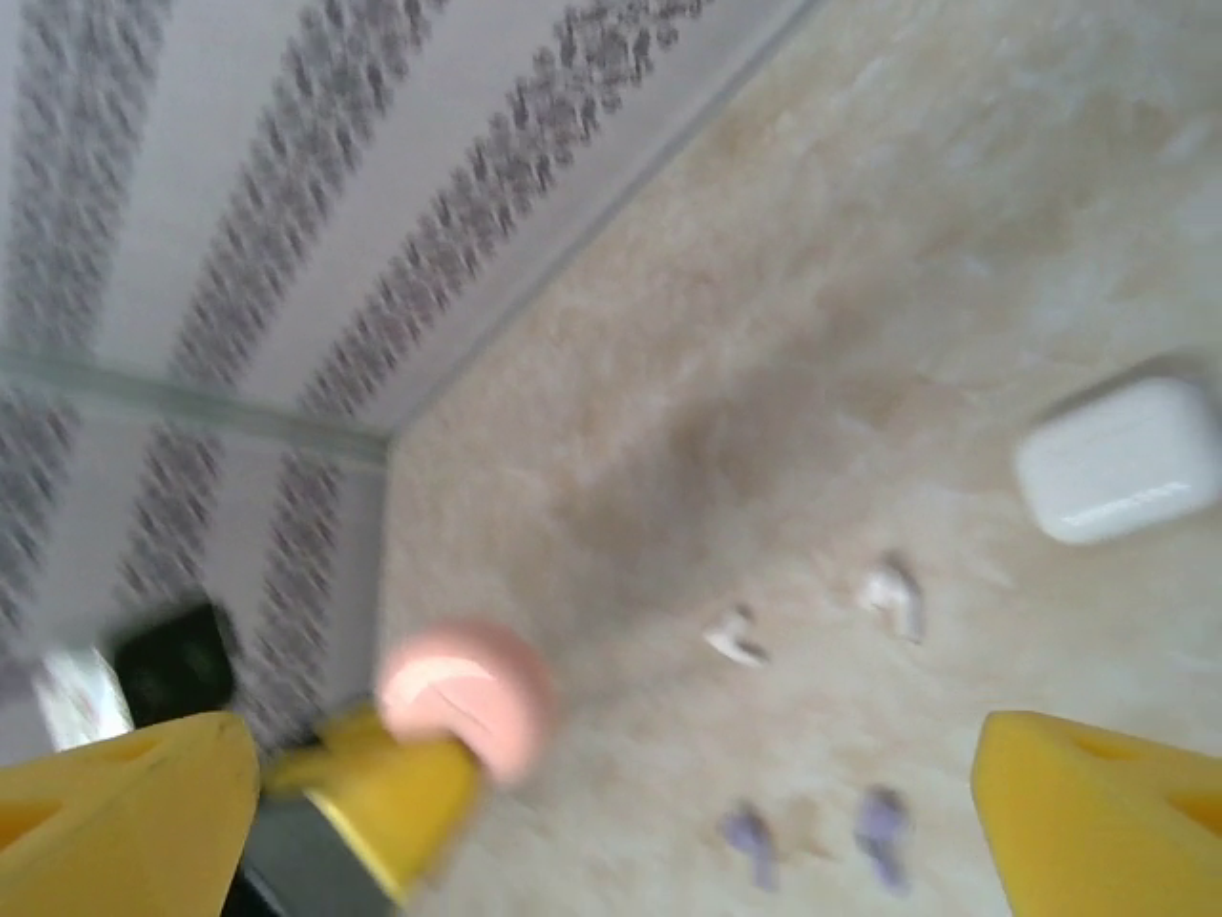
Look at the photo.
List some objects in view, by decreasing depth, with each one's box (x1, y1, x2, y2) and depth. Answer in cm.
- purple earbud: [720, 804, 777, 890]; 34.3 cm
- white earbud: [857, 556, 926, 644]; 30.7 cm
- purple earbud: [855, 787, 909, 894]; 29.3 cm

